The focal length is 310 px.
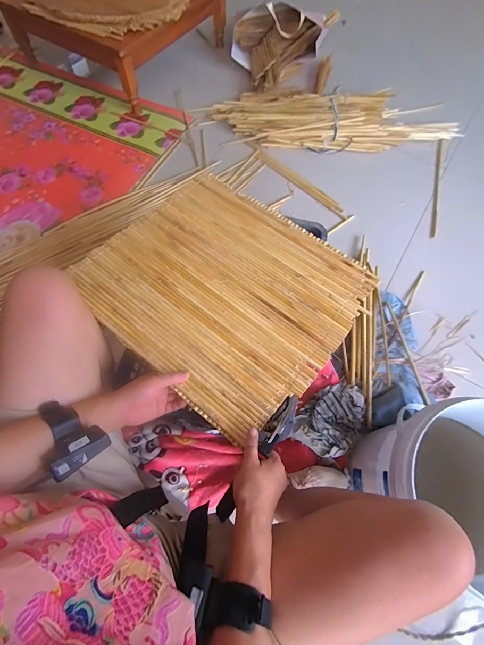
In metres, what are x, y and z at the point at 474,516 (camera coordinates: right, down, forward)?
(0.447, 0.377, 0.590)

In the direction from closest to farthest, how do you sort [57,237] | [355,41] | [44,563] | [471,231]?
[44,563]
[57,237]
[471,231]
[355,41]

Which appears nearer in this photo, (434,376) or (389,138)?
(434,376)

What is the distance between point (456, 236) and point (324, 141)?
61.5 centimetres

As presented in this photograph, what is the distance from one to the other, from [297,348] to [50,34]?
167.7 centimetres

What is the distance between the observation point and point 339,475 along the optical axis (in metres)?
0.723

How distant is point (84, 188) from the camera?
3.812 feet

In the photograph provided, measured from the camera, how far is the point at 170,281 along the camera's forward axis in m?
0.601

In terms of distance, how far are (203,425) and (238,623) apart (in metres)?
0.497

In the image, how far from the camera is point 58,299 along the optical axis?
0.431 metres

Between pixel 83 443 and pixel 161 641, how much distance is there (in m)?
0.214

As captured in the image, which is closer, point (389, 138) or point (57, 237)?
point (57, 237)

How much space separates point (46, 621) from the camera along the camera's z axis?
20.9 centimetres

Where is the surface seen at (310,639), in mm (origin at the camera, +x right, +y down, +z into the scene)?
(72, 337, 311)

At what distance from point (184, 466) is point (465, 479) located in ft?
2.015

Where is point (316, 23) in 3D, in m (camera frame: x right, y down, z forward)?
(0.332, -1.341, 1.466)

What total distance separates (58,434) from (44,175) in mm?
1187

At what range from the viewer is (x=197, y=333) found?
550 mm

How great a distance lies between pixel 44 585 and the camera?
0.225 metres

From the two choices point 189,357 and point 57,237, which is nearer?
point 189,357

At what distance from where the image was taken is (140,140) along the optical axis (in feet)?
4.232

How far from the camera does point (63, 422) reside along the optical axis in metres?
0.391

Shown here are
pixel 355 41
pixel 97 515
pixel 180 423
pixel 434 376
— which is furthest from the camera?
pixel 355 41
